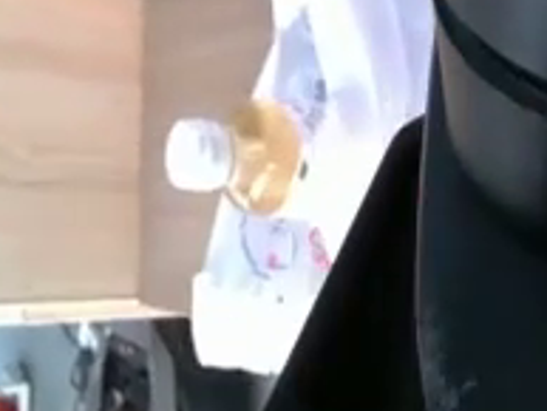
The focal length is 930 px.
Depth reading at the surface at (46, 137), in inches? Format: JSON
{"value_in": 39.3}
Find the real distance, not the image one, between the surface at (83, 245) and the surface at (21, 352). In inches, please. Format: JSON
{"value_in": 118.4}
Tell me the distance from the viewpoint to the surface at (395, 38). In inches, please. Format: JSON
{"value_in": 19.7}
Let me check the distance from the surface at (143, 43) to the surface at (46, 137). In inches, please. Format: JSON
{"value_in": 5.5}
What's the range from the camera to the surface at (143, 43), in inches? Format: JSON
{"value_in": 41.0}
